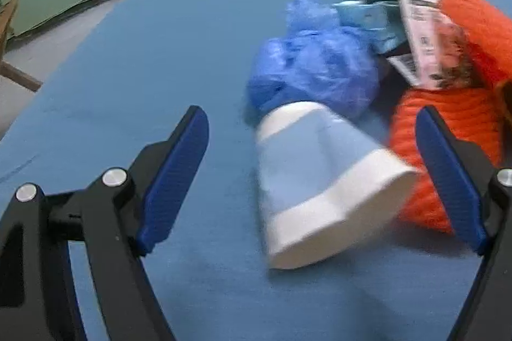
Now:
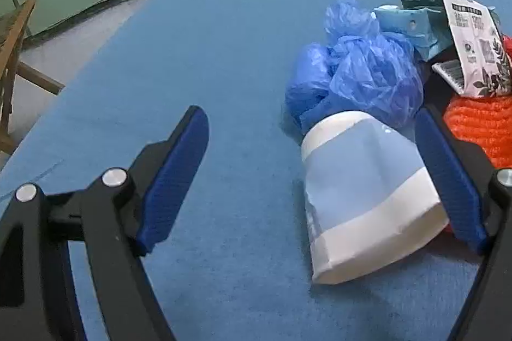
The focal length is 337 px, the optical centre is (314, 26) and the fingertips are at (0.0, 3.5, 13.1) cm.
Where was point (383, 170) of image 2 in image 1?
[331, 157]
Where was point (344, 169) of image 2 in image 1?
[294, 156]
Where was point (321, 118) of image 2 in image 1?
[275, 108]
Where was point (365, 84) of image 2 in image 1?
[319, 75]
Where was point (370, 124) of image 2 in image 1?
[321, 113]
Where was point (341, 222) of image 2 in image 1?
[290, 207]
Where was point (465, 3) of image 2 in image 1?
out of view
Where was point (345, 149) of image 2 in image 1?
[296, 137]
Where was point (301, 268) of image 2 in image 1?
[256, 252]
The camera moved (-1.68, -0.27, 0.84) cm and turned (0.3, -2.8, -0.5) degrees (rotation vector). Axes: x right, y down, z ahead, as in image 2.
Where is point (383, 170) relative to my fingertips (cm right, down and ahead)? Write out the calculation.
Match in image 1: (331, 157)
Lens distortion: too large to triangulate
Depth ≈ 14.1 cm
Right of the camera ≈ 3.1 cm
Down from the camera ≈ 6.5 cm
From the fingertips = (right, down, depth) − fingertips = (3.1, 6.5, 14.1) − (0.0, 3.5, 13.1) = (3.1, 3.0, 1.0) cm
Between the fingers? no
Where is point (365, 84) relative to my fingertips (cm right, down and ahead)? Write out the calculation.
Match in image 1: (319, 75)
Lens distortion: small
Without the rotation = (319, 75) rotated by (-0.3, 2.8, 0.5) degrees = (335, 77)
Shift in x = 335 − 365 = -30 px
Pixels from centre = 335 − 314 = 21 px
Depth = (focal length × move right − pixels from centre × move ahead) ÷ shift = (337 × (-1.68) − 21 × 0.84) ÷ (-30) = (-566.16 − 17.64) ÷ (-30) = -583.8 ÷ (-30) = 19.5 cm
Right of the camera = (x − centre x) × depth ÷ focal length = (365 − 314) × 19.5 ÷ 337 = 3.0 cm
Down from the camera = (y − centre y) × depth ÷ focal length = (84 − 26) × 19.5 ÷ 337 = 3.4 cm
From the fingertips = (right, down, depth) − fingertips = (3.0, 3.4, 19.5) − (0.0, 3.5, 13.1) = (3.0, -0.1, 6.4) cm
Between the fingers? no
